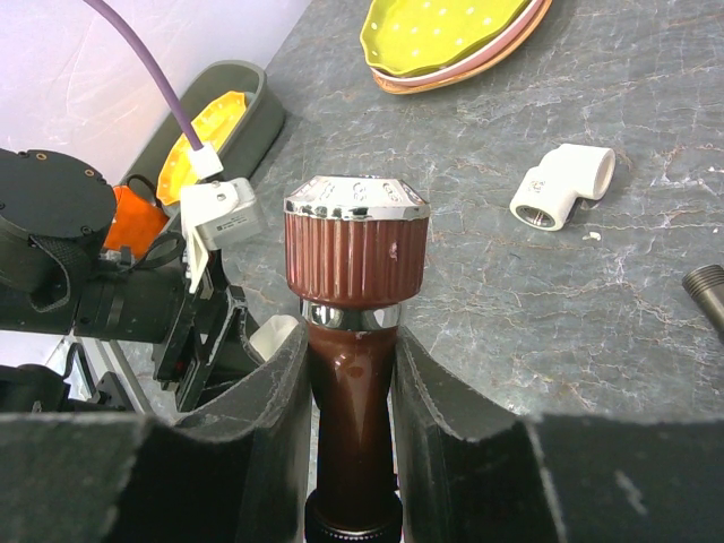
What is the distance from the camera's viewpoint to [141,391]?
0.533m

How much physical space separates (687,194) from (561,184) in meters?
0.073

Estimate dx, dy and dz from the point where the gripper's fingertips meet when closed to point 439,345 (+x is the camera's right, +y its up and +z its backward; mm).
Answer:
(60, -33, -176)

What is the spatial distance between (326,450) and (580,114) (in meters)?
0.331

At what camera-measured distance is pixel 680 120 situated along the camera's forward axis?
291 millimetres

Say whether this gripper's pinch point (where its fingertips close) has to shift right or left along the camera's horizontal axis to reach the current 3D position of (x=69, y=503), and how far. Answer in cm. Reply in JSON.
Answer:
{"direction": "left", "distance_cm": 1.8}

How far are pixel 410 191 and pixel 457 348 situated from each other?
8.87 inches

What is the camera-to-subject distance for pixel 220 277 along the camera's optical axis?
1.000ft

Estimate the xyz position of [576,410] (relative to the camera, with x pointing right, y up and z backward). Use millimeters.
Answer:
(126, -80, -255)

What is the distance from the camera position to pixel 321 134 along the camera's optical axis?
53.7 cm

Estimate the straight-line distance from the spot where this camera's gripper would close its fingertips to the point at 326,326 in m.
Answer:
0.038

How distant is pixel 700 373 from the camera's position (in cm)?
22.9

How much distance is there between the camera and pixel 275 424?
7.1 cm

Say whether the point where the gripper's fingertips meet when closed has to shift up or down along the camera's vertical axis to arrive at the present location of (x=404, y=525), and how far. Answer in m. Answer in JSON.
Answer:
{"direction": "down", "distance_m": 0.035}

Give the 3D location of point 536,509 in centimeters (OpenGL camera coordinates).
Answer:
(1.4, -1.9, -3.4)

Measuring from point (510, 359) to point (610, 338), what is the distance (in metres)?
0.060

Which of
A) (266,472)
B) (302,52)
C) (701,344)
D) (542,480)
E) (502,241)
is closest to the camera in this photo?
(542,480)

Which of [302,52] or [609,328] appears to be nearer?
[609,328]

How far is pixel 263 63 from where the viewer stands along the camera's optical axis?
760 millimetres

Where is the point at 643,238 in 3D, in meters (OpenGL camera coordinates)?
(0.177, 0.021, -0.274)

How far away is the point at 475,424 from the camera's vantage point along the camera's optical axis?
0.230 ft

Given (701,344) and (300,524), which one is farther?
(701,344)

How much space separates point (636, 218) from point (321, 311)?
0.256m

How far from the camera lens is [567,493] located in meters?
0.031

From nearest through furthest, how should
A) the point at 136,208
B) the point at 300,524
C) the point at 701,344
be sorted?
1. the point at 300,524
2. the point at 701,344
3. the point at 136,208

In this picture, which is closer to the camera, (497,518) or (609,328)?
(497,518)

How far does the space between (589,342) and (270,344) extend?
0.849 feet
